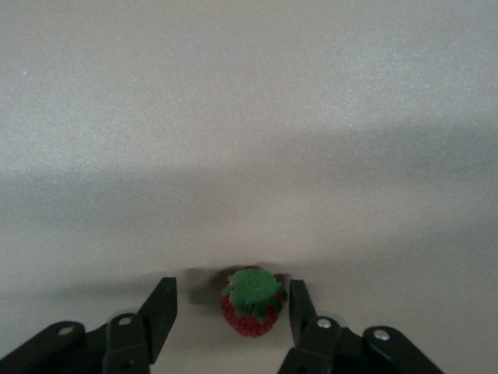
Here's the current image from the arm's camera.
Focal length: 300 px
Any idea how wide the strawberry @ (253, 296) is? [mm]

It measures about 29mm.

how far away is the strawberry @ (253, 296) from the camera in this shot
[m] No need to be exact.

Depth: 0.14m.

